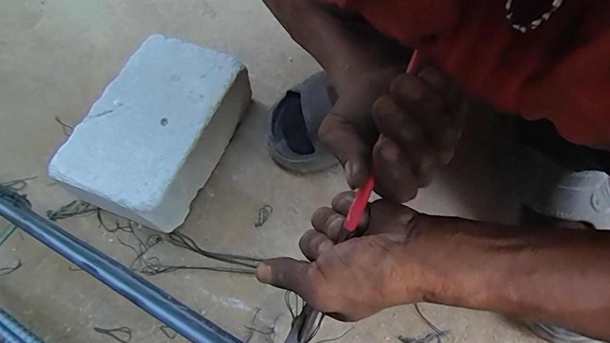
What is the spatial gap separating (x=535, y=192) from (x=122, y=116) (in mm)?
428

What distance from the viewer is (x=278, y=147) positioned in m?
0.44

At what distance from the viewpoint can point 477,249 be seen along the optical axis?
200 mm

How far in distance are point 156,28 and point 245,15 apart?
0.428ft

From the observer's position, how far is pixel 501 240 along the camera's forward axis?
0.663 ft

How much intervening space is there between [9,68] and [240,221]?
386 mm

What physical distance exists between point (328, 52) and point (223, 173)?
0.703ft

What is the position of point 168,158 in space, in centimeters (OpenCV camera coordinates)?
(-13.4, -1.2, 37.9)

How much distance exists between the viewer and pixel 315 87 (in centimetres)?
44.5

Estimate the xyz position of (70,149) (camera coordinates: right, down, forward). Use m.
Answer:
(-0.232, -0.022, 0.385)

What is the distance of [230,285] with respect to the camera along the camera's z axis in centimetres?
39.4

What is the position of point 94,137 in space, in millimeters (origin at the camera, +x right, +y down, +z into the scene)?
(-210, -34, 389)

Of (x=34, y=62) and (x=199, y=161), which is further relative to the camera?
(x=34, y=62)

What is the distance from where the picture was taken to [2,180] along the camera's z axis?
17.62 inches

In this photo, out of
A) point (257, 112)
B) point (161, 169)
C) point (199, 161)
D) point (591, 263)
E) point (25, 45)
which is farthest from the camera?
point (25, 45)

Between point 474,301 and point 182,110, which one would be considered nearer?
point 474,301

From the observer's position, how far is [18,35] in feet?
1.80

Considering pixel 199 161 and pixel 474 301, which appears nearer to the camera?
pixel 474 301

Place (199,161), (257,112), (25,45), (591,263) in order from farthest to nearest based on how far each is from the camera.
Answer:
(25,45)
(257,112)
(199,161)
(591,263)

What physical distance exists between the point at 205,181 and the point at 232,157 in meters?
0.04

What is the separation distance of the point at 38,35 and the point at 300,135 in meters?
0.42

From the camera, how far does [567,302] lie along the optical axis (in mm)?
184

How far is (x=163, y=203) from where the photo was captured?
374 mm
